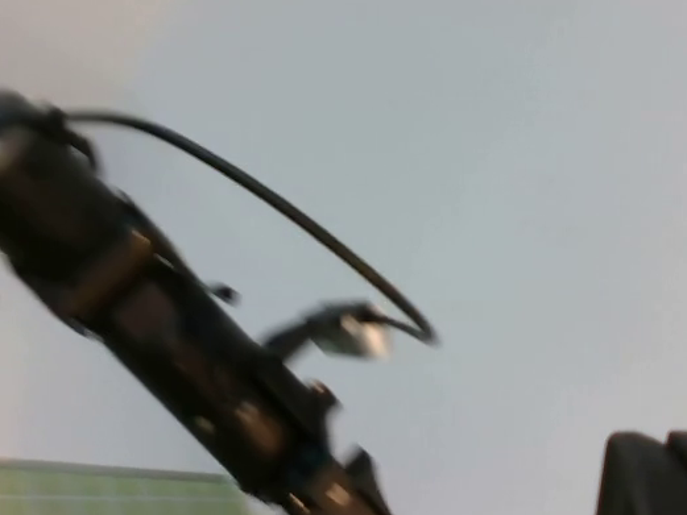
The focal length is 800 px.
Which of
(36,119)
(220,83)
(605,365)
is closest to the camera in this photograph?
(36,119)

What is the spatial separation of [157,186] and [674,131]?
2.021 ft

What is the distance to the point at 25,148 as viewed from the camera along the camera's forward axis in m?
0.331

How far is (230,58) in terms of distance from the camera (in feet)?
3.057

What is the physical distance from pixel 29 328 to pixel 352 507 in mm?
649

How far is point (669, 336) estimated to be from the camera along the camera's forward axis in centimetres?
57.0

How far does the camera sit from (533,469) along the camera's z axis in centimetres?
64.1

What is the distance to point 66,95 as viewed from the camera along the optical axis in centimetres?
99.1

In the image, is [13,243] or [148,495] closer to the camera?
[13,243]

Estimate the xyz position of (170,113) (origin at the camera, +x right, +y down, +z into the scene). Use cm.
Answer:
(-21.0, -17.5, 98.1)

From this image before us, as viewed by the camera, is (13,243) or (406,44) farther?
(406,44)

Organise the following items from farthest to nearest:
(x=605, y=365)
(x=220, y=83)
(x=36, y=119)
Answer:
(x=220, y=83), (x=605, y=365), (x=36, y=119)

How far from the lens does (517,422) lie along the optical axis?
0.658 metres

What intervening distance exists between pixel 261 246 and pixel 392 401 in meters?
0.242

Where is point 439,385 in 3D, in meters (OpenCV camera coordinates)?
(0.087, 0.116, 0.721)

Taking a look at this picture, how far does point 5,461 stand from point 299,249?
0.350m

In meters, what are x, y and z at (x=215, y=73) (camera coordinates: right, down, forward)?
(-0.149, -0.216, 0.943)

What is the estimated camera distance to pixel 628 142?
0.627 metres

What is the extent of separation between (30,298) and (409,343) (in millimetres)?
511

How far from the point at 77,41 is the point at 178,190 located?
0.214m

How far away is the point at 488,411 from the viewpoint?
681 mm

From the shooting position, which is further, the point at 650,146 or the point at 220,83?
the point at 220,83

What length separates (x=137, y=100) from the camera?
3.369ft
